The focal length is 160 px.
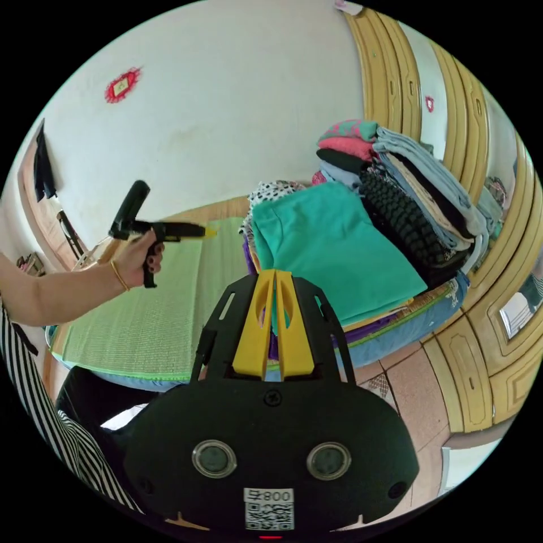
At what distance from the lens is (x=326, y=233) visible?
496mm

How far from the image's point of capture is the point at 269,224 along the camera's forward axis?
53.6 cm

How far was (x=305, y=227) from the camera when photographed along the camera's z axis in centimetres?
51.2
